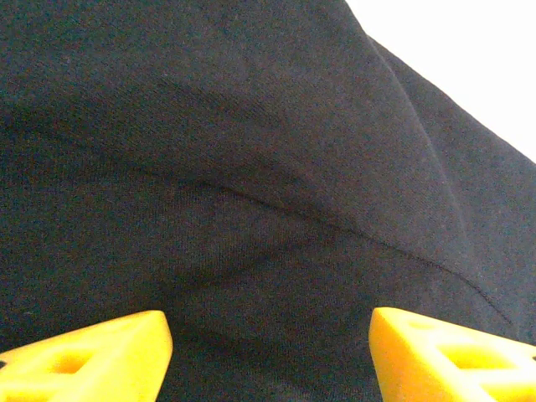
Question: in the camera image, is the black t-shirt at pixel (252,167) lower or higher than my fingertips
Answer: The black t-shirt at pixel (252,167) is higher in the camera image.

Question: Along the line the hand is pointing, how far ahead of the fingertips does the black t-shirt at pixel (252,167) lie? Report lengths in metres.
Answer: Around 0.019m to go.

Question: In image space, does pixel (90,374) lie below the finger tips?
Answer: Yes.

